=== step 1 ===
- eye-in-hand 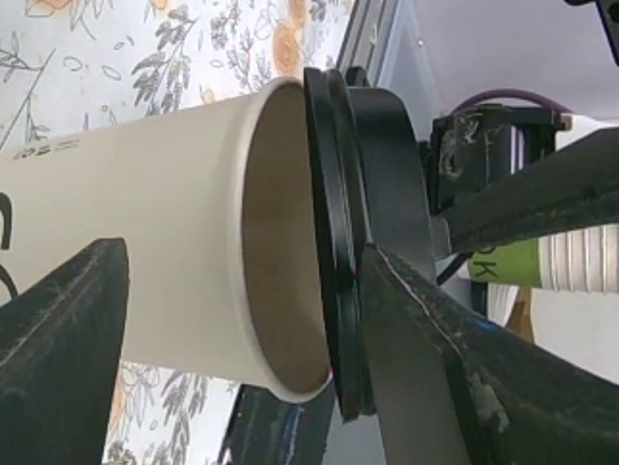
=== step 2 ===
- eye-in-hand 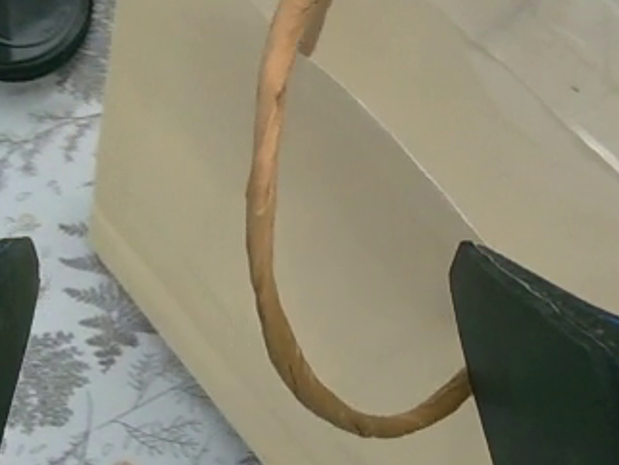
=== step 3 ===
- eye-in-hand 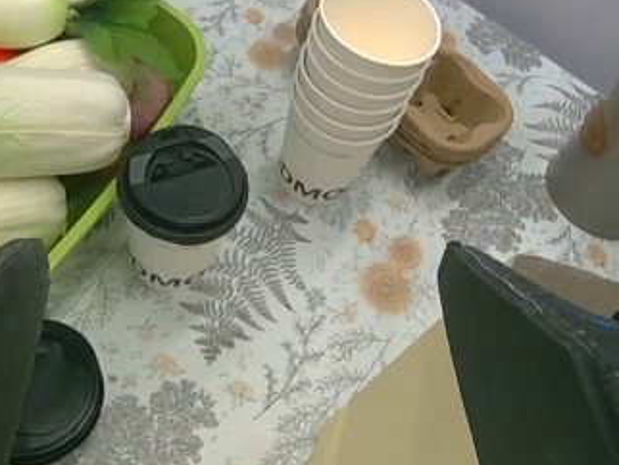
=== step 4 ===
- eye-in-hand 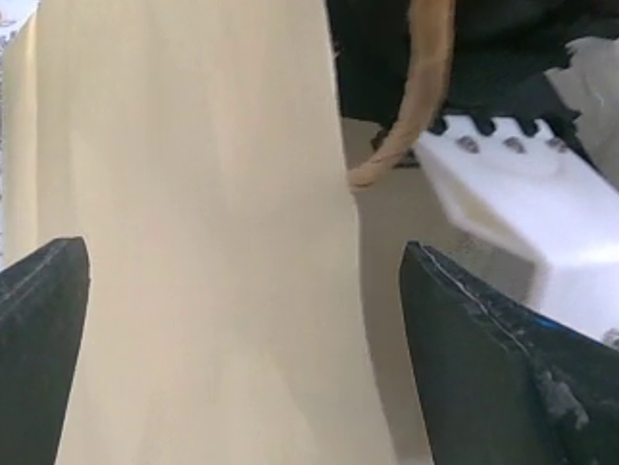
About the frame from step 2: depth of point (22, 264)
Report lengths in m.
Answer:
0.138 metres, roughly.
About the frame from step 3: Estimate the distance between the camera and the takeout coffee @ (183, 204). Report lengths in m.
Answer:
I'd estimate 0.494 metres.
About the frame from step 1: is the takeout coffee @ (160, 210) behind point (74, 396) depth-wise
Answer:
yes
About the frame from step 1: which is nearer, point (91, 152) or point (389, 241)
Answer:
I'd say point (389, 241).
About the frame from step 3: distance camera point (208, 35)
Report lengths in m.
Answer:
Roughly 0.737 metres from the viewpoint.
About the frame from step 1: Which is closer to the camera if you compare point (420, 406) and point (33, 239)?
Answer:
Point (420, 406), it seems.
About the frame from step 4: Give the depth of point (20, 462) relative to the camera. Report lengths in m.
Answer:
About 0.108 metres from the camera.
